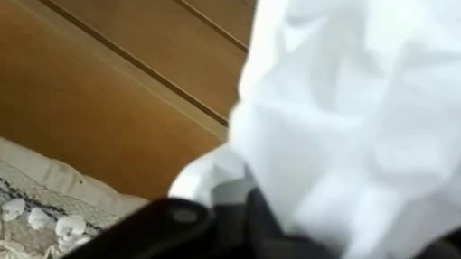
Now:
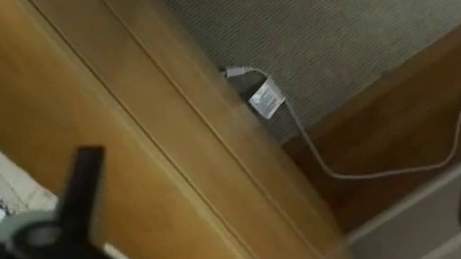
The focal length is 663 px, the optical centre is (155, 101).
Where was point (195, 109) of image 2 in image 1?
[207, 20]
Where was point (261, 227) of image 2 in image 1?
hidden
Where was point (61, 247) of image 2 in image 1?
on the gripper
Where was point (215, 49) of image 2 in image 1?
out of view
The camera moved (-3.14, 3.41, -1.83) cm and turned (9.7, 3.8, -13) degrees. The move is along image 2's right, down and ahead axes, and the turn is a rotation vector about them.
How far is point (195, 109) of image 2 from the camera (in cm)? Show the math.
Match in image 1: (207, 20)
Lens distortion: small
With the camera's turn undone = (207, 20) rotated by (-9.7, -3.8, 13) degrees = (167, 141)
Disparity in y = 141 - 109 = 32 px
Pixels from centre = 141 - 101 = 40 px
Depth = (focal length · move down - pixels from centre · move ahead) / disparity = (663 · 3.41 - 40 · (-1.83)) / 32 = (2260.83 - (-73.2)) / 32 = 2334.03 / 32 = 72.9 cm
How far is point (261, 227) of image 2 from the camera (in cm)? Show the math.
Match in image 1: hidden, so can't triangulate
Depth by eye ≈ 62.2 cm
